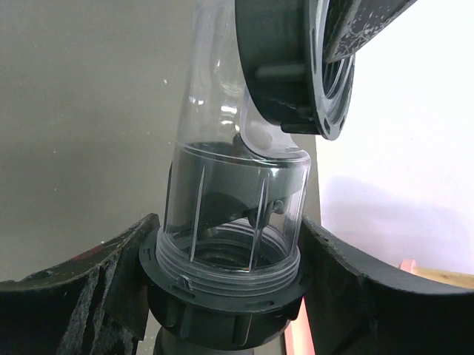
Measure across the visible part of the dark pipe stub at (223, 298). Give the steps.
Actual size: about 5.3 cm
Opposite edges: (147, 282), (297, 314)
Size in the image = sqrt((297 - 147)^2 + (314 - 282)^2) = 153 px
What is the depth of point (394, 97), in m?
0.572
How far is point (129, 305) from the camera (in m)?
0.094
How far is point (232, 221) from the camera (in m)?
0.095
